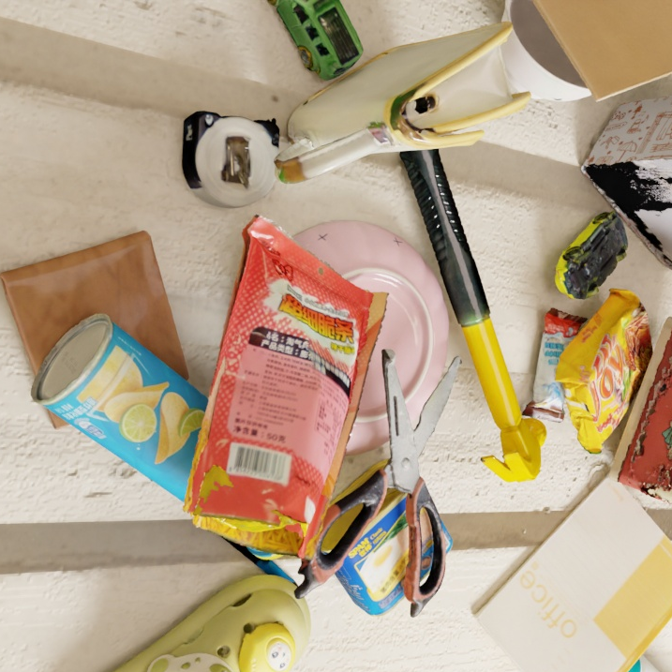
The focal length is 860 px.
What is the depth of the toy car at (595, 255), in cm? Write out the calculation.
Opposite edges: (621, 219), (561, 293)
Physical size across the view ≈ 8.9 cm
Size in pixels = √((621 − 561)² + (293 − 219)²) = 95 px
Depth = focal length × physical size ÷ size in pixels = 860 × 8.9 ÷ 95 = 80.6 cm
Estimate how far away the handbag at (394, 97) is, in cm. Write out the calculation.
Opposite edges: (277, 156), (531, 95)
Physical size across the view ≈ 18.0 cm
Size in pixels = √((531 − 277)² + (156 − 95)²) = 261 px
Depth = focal length × physical size ÷ size in pixels = 860 × 18.0 ÷ 261 = 59.3 cm
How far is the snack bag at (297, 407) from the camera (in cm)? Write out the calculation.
Opposite edges: (317, 258), (253, 549)
Physical size across the view ≈ 19.9 cm
Size in pixels = √((317 − 253)² + (549 − 258)²) = 298 px
Depth = focal length × physical size ÷ size in pixels = 860 × 19.9 ÷ 298 = 57.4 cm
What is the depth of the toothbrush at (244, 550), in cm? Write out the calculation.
Opposite edges: (176, 482), (294, 584)
Physical size across the view ≈ 11.9 cm
Size in pixels = √((294 − 176)² + (584 − 482)²) = 156 px
Depth = focal length × physical size ÷ size in pixels = 860 × 11.9 ÷ 156 = 65.6 cm
